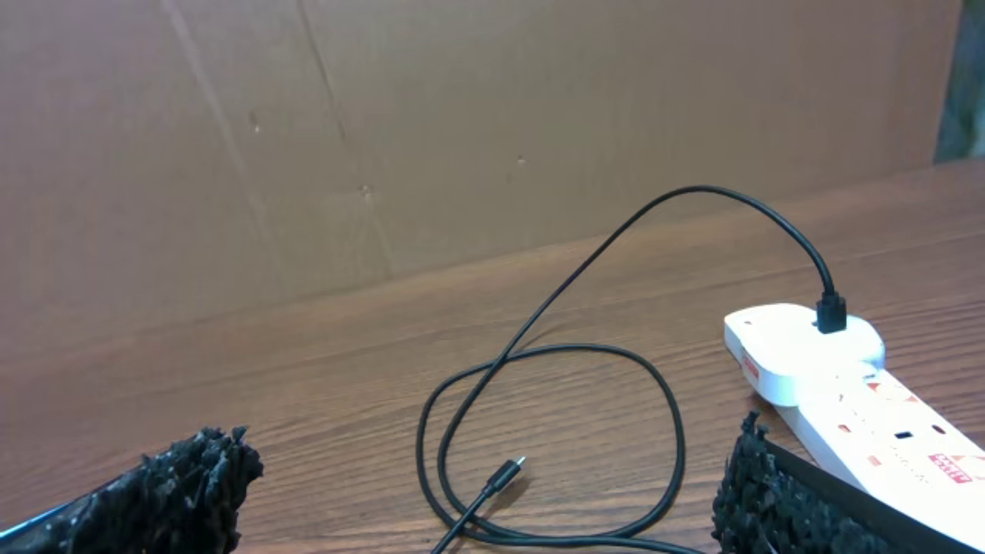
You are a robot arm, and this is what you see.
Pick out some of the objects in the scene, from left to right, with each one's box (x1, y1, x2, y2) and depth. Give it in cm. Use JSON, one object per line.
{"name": "brown cardboard panel", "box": [0, 0, 286, 357], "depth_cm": 62.8}
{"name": "brown cardboard panel", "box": [174, 0, 388, 295], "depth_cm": 55.5}
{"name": "brown cardboard panel", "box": [305, 0, 959, 274], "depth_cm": 57.7}
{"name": "black USB cable", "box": [416, 185, 846, 554], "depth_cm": 27.5}
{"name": "black USB cable", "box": [432, 457, 525, 554], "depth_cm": 30.5}
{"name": "white power strip", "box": [725, 305, 985, 551], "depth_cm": 27.7}

